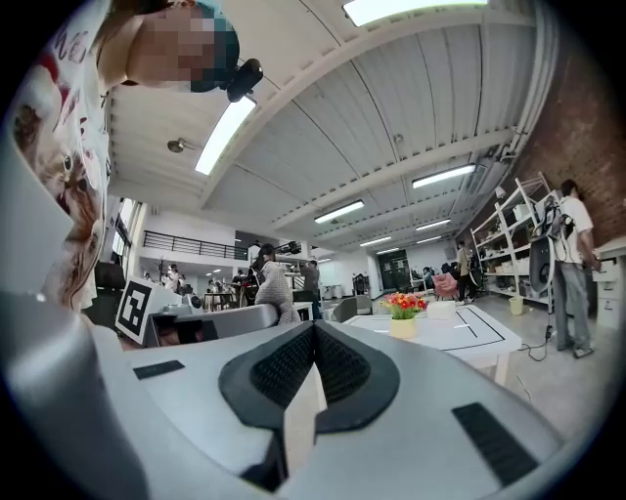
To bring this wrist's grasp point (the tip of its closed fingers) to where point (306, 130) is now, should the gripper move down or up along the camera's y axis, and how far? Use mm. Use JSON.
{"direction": "up", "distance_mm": 1605}

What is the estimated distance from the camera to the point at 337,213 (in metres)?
3.180

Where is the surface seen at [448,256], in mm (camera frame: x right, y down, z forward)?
(5150, 292, 4579)

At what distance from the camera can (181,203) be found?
239.7 centimetres

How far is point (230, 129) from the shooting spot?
111.7 centimetres

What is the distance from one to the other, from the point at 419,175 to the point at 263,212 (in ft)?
12.092

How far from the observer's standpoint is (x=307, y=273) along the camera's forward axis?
11.411ft

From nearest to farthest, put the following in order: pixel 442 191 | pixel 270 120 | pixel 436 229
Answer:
pixel 270 120
pixel 442 191
pixel 436 229

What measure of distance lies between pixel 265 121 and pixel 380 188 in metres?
2.685

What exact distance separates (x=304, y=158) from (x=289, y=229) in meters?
2.811

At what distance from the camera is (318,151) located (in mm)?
2001

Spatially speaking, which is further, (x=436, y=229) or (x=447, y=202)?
(x=436, y=229)

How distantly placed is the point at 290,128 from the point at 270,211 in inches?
88.14

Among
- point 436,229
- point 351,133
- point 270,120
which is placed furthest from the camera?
point 436,229

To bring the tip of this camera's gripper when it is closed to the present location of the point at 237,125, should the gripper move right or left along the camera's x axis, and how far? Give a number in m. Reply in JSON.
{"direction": "left", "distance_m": 0.762}

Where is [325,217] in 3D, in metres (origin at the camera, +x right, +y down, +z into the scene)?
(0.222, -0.724, 3.326)

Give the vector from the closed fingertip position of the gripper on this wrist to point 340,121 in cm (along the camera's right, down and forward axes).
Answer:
(33.0, -167.9, 141.6)

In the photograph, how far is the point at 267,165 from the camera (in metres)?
2.139

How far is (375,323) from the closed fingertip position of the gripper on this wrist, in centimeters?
87.5

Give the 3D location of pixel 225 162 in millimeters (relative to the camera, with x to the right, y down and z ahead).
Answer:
(-1249, -1200, 1691)

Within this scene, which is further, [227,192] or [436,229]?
[436,229]

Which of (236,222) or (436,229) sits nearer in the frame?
(236,222)

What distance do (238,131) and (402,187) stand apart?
3.353 metres

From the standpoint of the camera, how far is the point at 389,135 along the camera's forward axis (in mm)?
1694

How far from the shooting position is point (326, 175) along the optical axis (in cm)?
252.4

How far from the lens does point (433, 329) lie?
49.5cm

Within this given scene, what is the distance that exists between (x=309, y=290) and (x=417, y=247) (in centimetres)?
478.4
